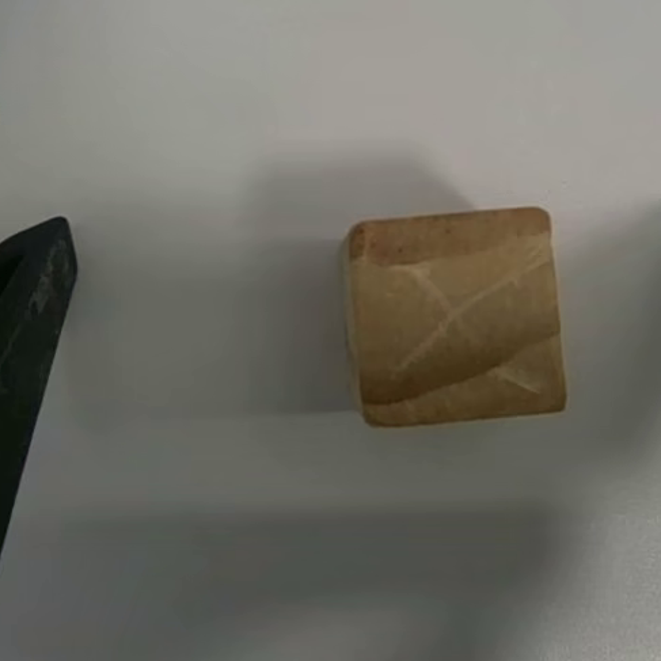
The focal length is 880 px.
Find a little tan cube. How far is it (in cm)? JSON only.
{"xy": [455, 318], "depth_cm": 11.1}
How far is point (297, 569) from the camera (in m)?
0.136
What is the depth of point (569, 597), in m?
0.137
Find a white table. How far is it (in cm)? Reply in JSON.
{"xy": [323, 23], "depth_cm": 14.1}
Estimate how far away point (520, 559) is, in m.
0.137
